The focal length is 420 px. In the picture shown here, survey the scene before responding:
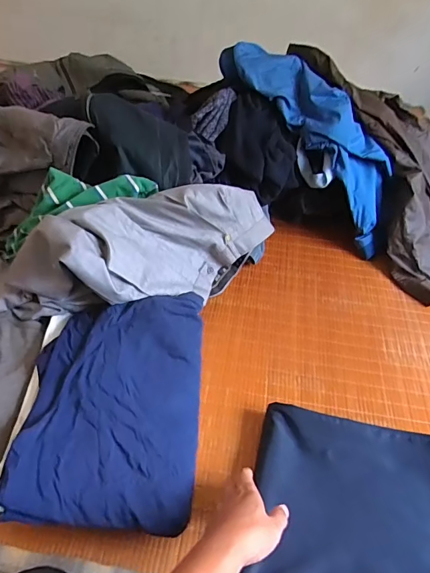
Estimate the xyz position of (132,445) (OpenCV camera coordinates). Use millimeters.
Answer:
(-116, 224, 588)

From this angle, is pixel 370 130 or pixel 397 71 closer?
pixel 370 130

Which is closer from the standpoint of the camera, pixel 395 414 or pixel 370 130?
pixel 395 414

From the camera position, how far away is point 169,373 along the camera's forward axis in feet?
2.179

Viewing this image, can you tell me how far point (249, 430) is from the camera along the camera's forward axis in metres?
0.682

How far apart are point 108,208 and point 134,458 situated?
0.421 meters

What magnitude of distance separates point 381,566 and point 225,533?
23.9cm

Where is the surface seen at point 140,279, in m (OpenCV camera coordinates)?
(-0.128, -0.013, 0.722)

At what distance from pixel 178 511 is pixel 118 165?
630 millimetres

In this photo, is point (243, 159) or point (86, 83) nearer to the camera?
point (243, 159)

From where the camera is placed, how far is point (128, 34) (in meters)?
1.863

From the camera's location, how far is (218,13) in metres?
1.712

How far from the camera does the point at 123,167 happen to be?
0.837 m

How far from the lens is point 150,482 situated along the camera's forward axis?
0.559 meters

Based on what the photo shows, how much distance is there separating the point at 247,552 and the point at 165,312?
1.283 feet

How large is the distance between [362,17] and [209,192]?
45.15 inches

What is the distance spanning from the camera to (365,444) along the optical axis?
62.1 centimetres

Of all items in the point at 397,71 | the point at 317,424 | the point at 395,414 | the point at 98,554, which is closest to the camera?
the point at 98,554

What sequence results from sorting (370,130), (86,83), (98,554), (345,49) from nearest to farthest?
(98,554) → (370,130) → (86,83) → (345,49)

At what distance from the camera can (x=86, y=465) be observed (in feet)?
1.837

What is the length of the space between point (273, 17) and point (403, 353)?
4.701 feet

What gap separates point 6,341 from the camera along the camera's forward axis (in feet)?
2.432

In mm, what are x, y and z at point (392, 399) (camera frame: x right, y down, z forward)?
(315, 200, 740)
